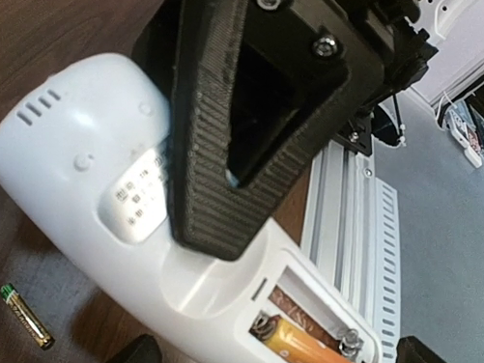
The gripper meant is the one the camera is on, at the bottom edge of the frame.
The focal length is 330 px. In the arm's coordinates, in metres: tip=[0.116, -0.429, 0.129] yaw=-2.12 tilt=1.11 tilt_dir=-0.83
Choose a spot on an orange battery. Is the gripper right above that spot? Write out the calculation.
Orange battery: at (292, 343)
Going straight down, the gripper lands at: (277, 356)
Gap right in the image ≈ -0.006 m (measured parallel to the ground, though from here the point appears right of the landing spot)
Gap up in the image ≈ 0.002 m
Image right, in the arm's axes = (cos(yaw), sin(yaw)) = (cos(-2.12), sin(-2.12)) = (-0.522, -0.853)
Image up, in the arm's axes = (-sin(yaw), cos(yaw)) = (0.853, -0.522)
Move = gap right × image right + gap up × image up = -0.006 × (-0.522, -0.853) + 0.002 × (0.853, -0.522) = (0.005, 0.004) m
New position = tip + move = (0.116, -0.429) + (0.005, 0.004) = (0.121, -0.425) m
Length of the move = √(0.005² + 0.004²) = 0.006 m
Lined up (within 0.02 m)? 0.006 < 0.02, so yes
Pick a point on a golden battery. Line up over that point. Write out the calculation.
Golden battery: at (21, 311)
Going straight down, the gripper lands at: (277, 356)
Gap right in the image ≈ -0.105 m
Gap up in the image ≈ 0.010 m
Image right, in the arm's axes = (cos(yaw), sin(yaw)) = (cos(-2.12), sin(-2.12)) = (-0.522, -0.853)
Image up, in the arm's axes = (-sin(yaw), cos(yaw)) = (0.853, -0.522)
Move = gap right × image right + gap up × image up = -0.105 × (-0.522, -0.853) + 0.010 × (0.853, -0.522) = (0.063, 0.084) m
New position = tip + move = (0.116, -0.429) + (0.063, 0.084) = (0.179, -0.345) m
Length of the move = √(0.063² + 0.084²) = 0.105 m
Lined up before the move (within 0.02 m)? 0.105 ≥ 0.02, so no
